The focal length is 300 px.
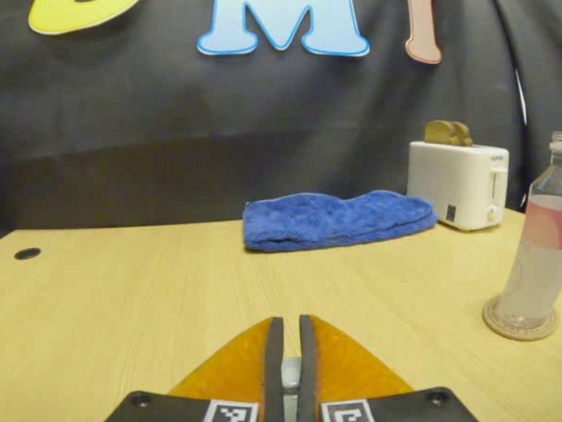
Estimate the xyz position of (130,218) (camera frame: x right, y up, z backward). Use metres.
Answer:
(-0.318, -0.020, -0.576)

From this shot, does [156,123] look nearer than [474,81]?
Yes

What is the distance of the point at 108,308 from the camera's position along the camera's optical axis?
293 millimetres

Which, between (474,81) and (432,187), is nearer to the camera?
(432,187)

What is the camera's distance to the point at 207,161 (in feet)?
1.877

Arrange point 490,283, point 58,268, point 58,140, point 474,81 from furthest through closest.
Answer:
point 474,81 > point 58,140 > point 58,268 > point 490,283

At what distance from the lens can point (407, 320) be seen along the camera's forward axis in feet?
0.880

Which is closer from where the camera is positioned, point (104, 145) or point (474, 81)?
point (104, 145)

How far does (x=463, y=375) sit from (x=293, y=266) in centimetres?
28.4

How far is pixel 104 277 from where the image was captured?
1.204 ft

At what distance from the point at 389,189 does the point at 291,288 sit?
17.72 inches

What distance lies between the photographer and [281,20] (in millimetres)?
509

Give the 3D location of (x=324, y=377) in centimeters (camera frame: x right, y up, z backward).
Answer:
(1.5, -6.5, -8.7)

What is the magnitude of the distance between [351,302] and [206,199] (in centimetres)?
39.4

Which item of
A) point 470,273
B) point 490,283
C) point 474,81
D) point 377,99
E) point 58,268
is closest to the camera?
point 490,283

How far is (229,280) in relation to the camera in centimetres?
38.1

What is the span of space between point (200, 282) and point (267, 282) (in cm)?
8.7

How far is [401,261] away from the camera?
412mm

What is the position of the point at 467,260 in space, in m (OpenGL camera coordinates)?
(0.284, -0.089, -0.387)

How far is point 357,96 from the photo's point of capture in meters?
0.602

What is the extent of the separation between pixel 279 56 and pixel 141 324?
0.582 m

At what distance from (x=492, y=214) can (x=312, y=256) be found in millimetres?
370

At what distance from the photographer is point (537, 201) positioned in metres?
0.184
